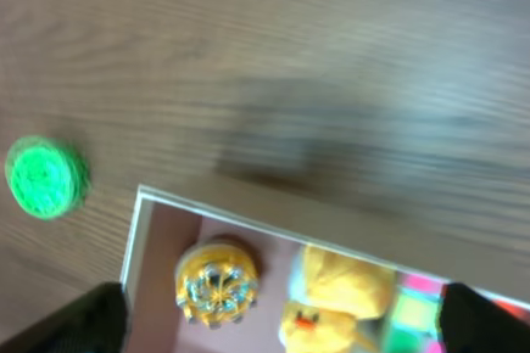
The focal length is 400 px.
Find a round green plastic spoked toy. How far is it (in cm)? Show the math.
Location: (45, 168)
Edges: (13, 190), (79, 157)
Size in the image = sqrt((79 - 13)**2 + (190 - 157)**2) = 74 px
Physical size ~ 5.3 cm
Depth = focal length * physical size / size in the image = 400 * 5.3 / 74 = 28.6 cm
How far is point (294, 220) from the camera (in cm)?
19.7
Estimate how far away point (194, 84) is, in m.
0.276
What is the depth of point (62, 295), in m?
0.310
